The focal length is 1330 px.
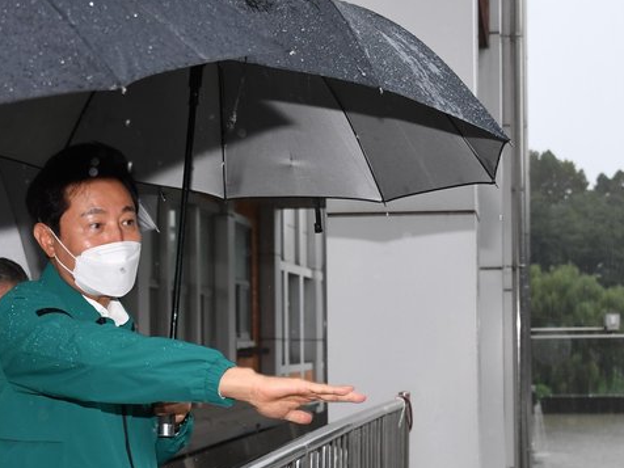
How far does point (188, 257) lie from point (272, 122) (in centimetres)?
1151

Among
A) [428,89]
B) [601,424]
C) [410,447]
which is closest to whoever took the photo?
[428,89]

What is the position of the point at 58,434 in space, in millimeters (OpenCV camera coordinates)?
(-509, 402, 2660)

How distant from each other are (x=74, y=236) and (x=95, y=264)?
0.08 metres

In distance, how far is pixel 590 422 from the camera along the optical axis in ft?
210

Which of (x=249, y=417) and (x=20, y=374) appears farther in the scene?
(x=249, y=417)

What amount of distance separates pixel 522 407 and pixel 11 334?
1256 cm

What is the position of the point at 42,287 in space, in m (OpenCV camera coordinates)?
(-0.56, 0.11, 2.79)

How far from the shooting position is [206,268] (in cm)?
1660

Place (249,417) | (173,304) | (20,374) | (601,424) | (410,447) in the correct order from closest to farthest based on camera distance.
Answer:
(20,374)
(173,304)
(410,447)
(249,417)
(601,424)

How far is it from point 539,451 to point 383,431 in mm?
43493

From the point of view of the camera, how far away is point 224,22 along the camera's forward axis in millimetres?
2410

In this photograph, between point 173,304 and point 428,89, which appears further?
point 173,304

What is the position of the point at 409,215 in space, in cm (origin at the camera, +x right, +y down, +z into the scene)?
(39, -7, 533)

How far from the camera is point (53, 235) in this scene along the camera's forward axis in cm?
290

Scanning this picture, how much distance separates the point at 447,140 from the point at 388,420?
100 centimetres

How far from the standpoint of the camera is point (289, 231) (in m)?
20.9

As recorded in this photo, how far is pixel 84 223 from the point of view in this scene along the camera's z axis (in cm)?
288

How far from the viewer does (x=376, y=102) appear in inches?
156

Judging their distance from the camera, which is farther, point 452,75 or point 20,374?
point 452,75

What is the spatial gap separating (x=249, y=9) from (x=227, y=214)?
13.2 m

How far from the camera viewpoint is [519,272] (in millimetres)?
14119

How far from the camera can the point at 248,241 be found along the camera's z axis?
19.1 m
